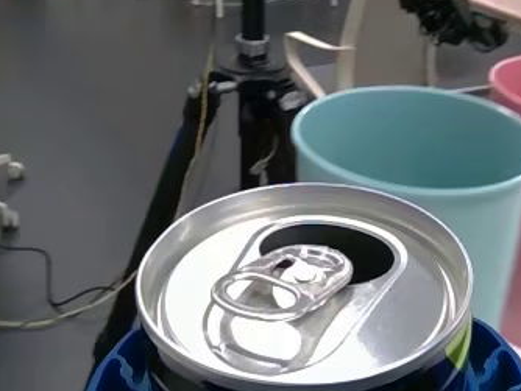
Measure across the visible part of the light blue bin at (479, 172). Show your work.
Real span ≈ 16.5 cm
Edge pixels: (338, 93), (520, 233)
Span in the image = √((520 − 338)² + (233 − 93)²) = 230 px
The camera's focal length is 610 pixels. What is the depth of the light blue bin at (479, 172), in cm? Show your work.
Depth = focal length × real span / span in the image = 610 × 16.5 / 230 = 43.8 cm
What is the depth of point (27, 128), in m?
2.900
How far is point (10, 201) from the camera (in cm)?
231.0
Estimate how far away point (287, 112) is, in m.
0.797
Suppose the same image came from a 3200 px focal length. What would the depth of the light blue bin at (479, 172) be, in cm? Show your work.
Depth = focal length × real span / span in the image = 3200 × 16.5 / 230 = 229.6 cm
